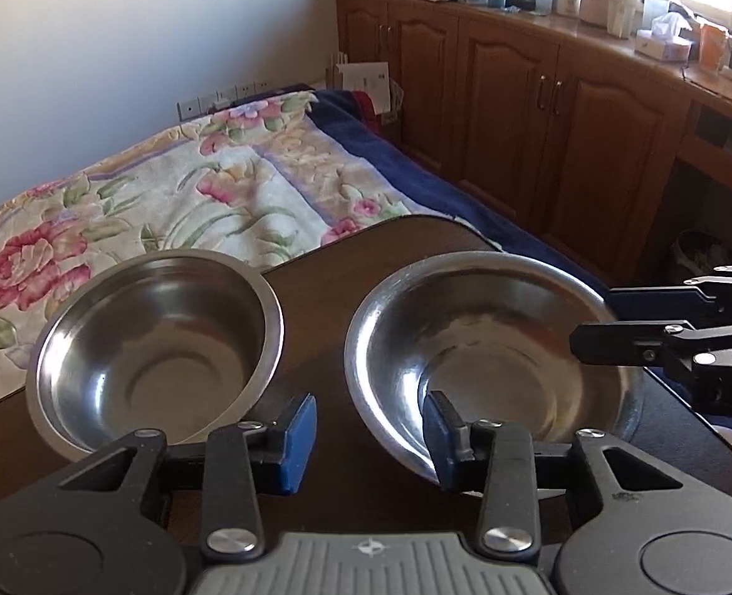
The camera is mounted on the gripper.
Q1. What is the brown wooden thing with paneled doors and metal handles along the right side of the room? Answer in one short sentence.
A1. It is a row of wooden cabinets.

Q2. I'd like to know the distance between the surface at column 706, row 403 and the surface at column 337, row 325. Measure in cm. A rough figure will do.
A2. About 19 cm

Q3. Not the pixel distance, the real one: how far is the dark wooden table near column 400, row 249 from the floral bedspread near column 130, row 212 (cm)? A rough figure will do.
A3. About 74 cm

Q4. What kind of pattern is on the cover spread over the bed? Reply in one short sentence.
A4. It has a pattern of pink flowers and green leaves on a pale background.

Q5. Who's farther from the camera here, the surface at column 166, row 165 or the surface at column 262, row 593?
A5. The surface at column 166, row 165

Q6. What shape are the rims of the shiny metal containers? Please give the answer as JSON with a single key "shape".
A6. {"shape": "round"}

Q7. Report the point-to-point distance between the surface at column 585, row 213 and the deeper bowl near column 152, row 347. Measure in cm. A rough figure will do.
A7. About 119 cm

